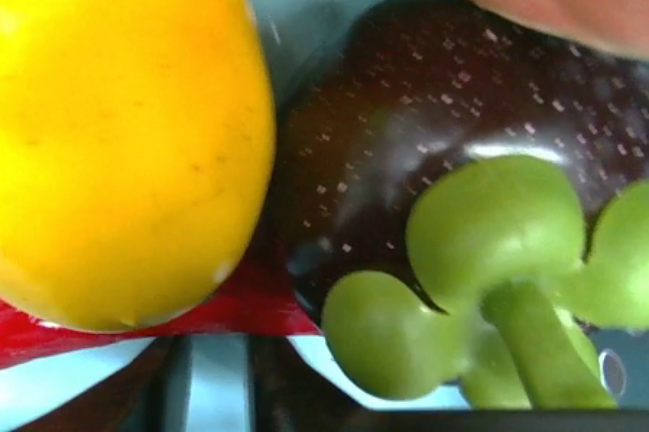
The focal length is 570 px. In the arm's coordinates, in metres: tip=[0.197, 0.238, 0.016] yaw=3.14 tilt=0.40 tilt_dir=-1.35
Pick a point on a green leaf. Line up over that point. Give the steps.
Green leaf: pixel (500, 220)
Going straight down, the gripper lands at: (218, 329)
Error right in the picture ≈ 0.042 m
Error up in the picture ≈ 0.058 m
Picture right, in the arm's axes = (cos(yaw), sin(yaw)) = (cos(3.14), sin(3.14)) = (-1.000, 0.002)
Picture up, in the arm's axes = (-sin(yaw), cos(yaw)) = (-0.002, -1.000)
Move = error right × picture right + error up × picture up = 0.042 × (-1.000, 0.002) + 0.058 × (-0.002, -1.000) = (-0.042, -0.058) m
Goal = tip + move = (0.197, 0.238) + (-0.042, -0.058) = (0.155, 0.180) m
Distance to move = √((-0.042)² + (-0.058)²) = 0.072 m
Lined up before the move (within 0.02 m)? 0.072 ≥ 0.02, so no
